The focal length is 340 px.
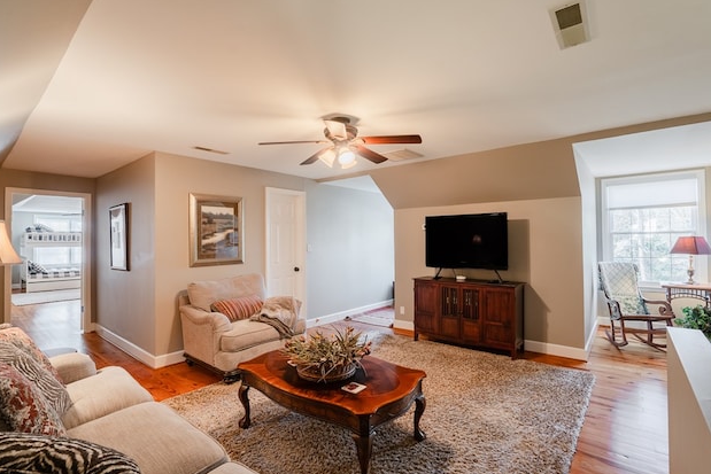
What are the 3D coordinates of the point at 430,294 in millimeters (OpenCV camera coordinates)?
(1004, 776, 4625)

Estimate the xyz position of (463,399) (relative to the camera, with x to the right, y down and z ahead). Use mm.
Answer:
(926, 1403, 2943)

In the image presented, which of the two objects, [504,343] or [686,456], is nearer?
[686,456]

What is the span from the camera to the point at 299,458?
216 centimetres

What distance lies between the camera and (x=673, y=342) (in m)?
1.81

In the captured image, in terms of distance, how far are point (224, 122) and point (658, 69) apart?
3109mm

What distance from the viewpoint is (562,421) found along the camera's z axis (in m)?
2.59

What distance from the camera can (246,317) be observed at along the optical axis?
3.87 metres

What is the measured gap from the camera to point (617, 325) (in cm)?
517

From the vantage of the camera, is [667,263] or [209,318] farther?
[667,263]

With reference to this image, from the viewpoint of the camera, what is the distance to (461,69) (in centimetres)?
209

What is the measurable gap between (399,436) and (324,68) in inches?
97.9

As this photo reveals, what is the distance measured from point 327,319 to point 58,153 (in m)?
4.22

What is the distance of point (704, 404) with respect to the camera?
1.17 meters

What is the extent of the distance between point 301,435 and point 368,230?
4.54 m

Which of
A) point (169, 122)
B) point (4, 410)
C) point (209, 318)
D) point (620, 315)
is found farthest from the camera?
point (620, 315)

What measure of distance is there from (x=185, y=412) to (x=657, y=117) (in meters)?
4.66

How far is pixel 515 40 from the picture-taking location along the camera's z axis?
1.80 meters

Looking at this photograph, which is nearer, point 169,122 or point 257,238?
point 169,122

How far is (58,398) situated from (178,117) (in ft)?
7.01

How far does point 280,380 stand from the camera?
2249 mm

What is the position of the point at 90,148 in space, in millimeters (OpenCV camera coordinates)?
(-2887, -961, 3699)

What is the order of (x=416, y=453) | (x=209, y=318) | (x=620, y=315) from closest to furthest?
(x=416, y=453)
(x=209, y=318)
(x=620, y=315)
